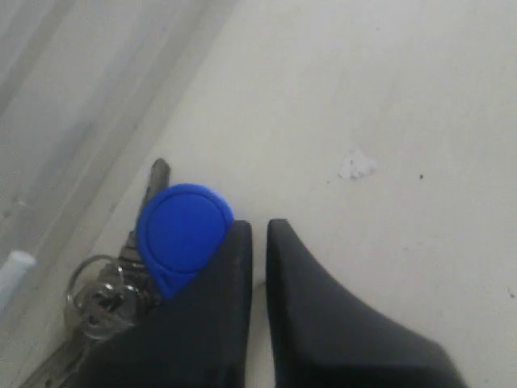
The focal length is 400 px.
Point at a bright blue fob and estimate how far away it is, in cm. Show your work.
Location: (182, 230)
Edges: (145, 265), (217, 193)
Size in pixels = √((217 − 145)² + (265 − 193)²) = 102 px
Physical size ≈ 3.2 cm
Depth = focal length × physical size / size in pixels = 400 × 3.2 / 102 = 12.5 cm
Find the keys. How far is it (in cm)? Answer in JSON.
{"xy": [106, 293], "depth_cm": 12.7}
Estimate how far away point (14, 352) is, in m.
0.13
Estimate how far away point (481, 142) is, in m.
0.13
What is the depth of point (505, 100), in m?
0.13
